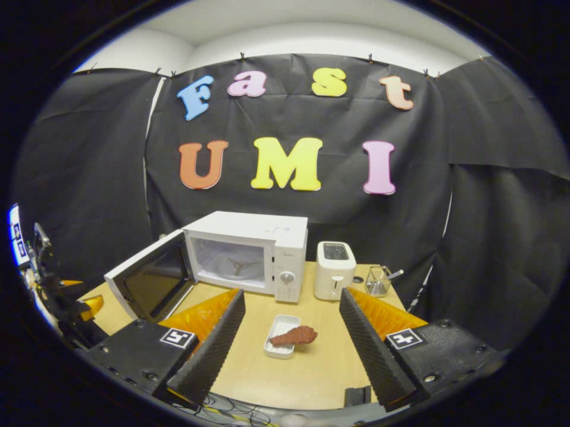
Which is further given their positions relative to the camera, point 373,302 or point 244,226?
point 244,226

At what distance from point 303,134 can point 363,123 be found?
1.050 ft

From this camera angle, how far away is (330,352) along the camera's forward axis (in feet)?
1.115

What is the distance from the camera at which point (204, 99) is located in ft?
2.818

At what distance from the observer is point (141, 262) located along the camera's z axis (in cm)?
36.4

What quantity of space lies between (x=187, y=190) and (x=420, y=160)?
4.244ft

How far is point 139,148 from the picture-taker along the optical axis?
793 millimetres

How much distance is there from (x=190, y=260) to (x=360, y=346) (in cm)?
64.9

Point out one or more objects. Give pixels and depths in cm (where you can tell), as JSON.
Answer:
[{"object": "wooden tabletop", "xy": [314, 367]}, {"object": "small wire holder", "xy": [378, 280]}, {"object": "white microwave oven", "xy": [255, 252]}, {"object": "small white dish", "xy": [280, 353], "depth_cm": 32.2}, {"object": "white toaster", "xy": [333, 270], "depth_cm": 53.8}]

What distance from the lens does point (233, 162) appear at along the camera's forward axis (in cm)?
94.0

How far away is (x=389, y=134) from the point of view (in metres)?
0.779

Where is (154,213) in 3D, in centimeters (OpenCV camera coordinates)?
(-85.3, -0.8, 102.2)

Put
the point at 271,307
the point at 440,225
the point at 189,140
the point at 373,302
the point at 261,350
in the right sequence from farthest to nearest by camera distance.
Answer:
1. the point at 189,140
2. the point at 440,225
3. the point at 271,307
4. the point at 261,350
5. the point at 373,302

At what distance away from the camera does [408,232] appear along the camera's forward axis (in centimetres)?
83.6

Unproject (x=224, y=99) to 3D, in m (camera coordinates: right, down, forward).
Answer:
(-0.350, -0.744, 0.864)

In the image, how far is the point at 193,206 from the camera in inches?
39.82

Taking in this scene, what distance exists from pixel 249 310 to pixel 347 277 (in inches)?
13.07

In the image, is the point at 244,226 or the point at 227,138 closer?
the point at 244,226
